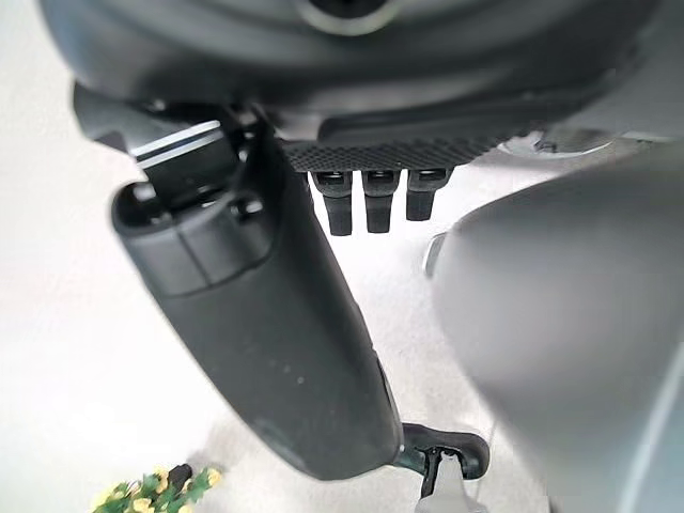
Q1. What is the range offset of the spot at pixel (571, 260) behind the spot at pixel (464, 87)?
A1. roughly 38 millimeters

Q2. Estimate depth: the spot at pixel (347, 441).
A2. roughly 93 millimeters

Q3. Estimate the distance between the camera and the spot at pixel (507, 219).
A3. roughly 110 millimeters

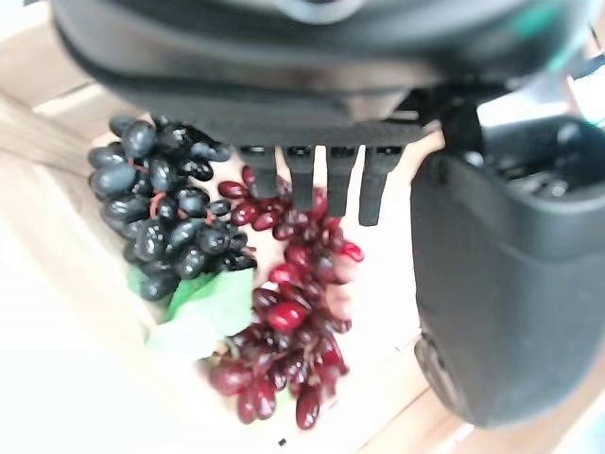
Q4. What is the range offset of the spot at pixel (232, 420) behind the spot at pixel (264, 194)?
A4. roughly 95 millimeters

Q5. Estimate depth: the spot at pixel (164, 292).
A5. roughly 214 millimeters

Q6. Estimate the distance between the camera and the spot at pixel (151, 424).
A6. roughly 165 millimeters

